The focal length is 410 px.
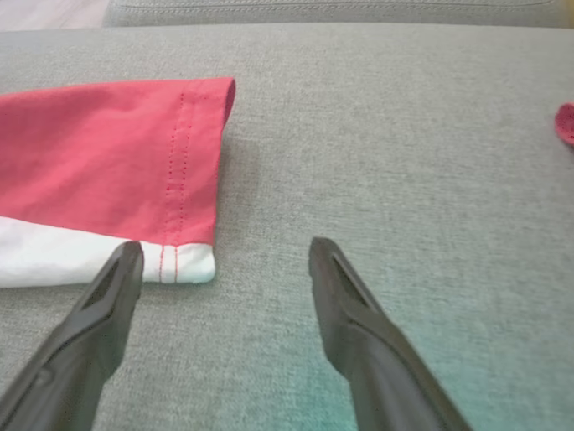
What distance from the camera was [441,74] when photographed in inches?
9.73

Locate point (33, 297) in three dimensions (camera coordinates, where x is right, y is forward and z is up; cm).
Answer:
(-8.7, 13.0, -2.8)

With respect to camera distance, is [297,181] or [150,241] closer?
[150,241]

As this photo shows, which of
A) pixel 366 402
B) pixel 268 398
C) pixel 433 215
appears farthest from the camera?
pixel 433 215

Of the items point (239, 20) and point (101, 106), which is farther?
point (239, 20)

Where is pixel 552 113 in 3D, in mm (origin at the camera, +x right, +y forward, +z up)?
(128, 220, 49)

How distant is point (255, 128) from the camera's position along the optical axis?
7.78 inches

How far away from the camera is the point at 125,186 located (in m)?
0.140

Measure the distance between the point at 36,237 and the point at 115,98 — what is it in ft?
0.203

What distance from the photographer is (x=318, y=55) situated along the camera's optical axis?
0.862 feet

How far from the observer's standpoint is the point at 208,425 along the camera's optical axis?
0.361 ft

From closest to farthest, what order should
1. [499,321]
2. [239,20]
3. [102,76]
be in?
[499,321] → [102,76] → [239,20]

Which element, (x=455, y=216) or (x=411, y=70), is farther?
(x=411, y=70)

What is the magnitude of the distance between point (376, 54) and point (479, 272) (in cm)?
16.8

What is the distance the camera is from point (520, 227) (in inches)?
6.46

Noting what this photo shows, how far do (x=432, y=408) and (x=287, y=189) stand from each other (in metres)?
0.113

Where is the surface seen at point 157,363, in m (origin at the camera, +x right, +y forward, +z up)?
(-0.039, 0.119, -0.045)

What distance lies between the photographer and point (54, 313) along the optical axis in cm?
12.7

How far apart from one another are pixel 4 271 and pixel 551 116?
0.819ft

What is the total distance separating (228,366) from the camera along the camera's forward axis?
0.121 m

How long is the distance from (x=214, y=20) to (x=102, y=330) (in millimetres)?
471

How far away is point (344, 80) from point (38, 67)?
0.195 metres

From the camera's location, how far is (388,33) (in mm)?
309
